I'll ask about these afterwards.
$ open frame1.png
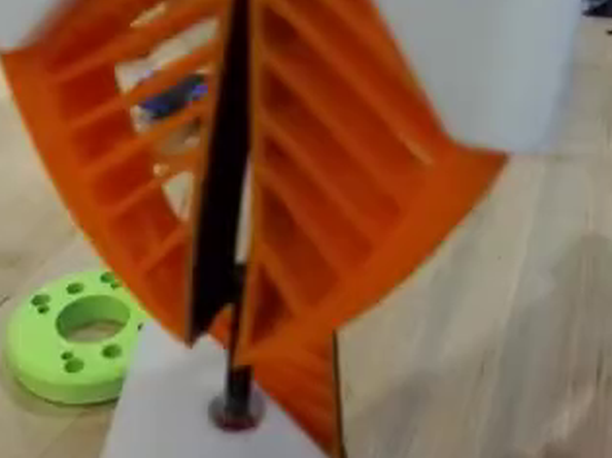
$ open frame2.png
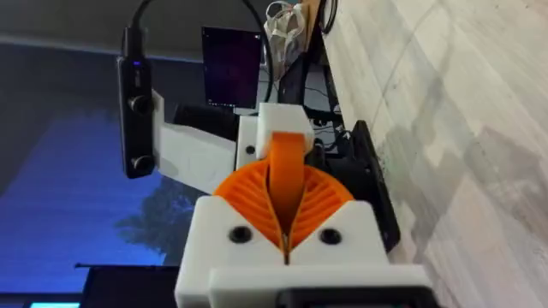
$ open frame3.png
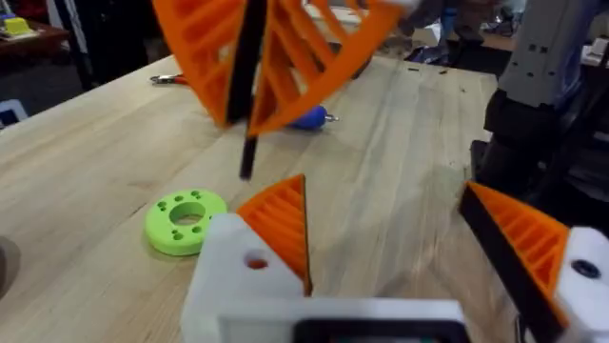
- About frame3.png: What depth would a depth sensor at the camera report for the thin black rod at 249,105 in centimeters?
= 14.0
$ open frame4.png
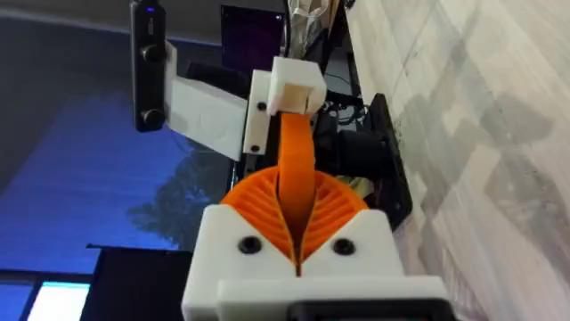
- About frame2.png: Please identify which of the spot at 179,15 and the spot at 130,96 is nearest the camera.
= spot at 130,96
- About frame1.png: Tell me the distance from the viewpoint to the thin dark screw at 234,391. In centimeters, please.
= 13.4
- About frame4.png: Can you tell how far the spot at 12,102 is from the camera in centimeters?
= 244.6
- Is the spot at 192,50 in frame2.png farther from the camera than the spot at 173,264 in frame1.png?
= Yes
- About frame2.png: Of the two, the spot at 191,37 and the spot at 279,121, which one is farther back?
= spot at 191,37
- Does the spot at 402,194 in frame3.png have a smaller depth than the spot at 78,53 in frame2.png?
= Yes
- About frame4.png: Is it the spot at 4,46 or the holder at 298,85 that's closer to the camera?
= holder at 298,85
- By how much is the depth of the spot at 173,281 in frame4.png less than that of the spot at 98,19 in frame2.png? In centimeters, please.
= 109.7
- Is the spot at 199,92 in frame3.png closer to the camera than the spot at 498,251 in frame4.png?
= Yes
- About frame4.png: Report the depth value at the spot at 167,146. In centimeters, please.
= 247.6
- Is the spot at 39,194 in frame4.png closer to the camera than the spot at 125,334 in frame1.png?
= No
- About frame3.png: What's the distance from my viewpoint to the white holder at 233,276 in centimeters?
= 11.6
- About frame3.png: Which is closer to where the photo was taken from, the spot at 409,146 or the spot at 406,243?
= spot at 406,243
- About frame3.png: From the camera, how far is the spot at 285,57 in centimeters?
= 12.5
